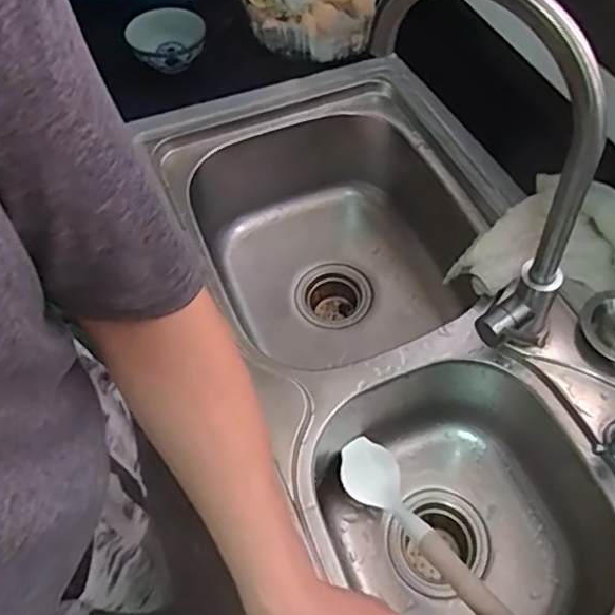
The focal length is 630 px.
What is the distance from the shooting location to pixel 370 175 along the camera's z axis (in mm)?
975

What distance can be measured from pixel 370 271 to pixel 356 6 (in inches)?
14.95

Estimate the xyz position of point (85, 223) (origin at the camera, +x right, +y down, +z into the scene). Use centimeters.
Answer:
(-10.5, -4.1, 30.8)

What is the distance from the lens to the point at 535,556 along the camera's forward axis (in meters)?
0.704

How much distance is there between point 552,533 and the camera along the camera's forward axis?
2.323 feet

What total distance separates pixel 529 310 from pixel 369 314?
0.316 m

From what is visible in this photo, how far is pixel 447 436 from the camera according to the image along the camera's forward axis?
0.776 metres

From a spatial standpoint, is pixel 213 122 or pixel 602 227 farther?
pixel 213 122

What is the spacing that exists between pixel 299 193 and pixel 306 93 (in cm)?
16.9

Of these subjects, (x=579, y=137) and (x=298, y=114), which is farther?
(x=298, y=114)

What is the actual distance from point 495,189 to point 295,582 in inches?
21.42

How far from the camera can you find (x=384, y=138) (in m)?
0.961

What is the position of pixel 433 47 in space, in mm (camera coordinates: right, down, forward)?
(205, -423, 985)

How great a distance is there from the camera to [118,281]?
345mm

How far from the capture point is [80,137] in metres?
0.283

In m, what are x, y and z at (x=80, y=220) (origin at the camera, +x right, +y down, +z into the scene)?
(-0.106, -0.042, 0.305)

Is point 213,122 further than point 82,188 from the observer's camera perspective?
Yes

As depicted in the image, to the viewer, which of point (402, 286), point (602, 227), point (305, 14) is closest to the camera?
point (602, 227)

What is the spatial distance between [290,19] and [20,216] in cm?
71.3

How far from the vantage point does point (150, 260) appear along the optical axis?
347mm

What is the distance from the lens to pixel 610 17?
0.607 m

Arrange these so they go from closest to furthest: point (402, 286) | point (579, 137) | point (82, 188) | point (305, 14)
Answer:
point (82, 188)
point (579, 137)
point (305, 14)
point (402, 286)

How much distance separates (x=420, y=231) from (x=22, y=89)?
2.430 feet
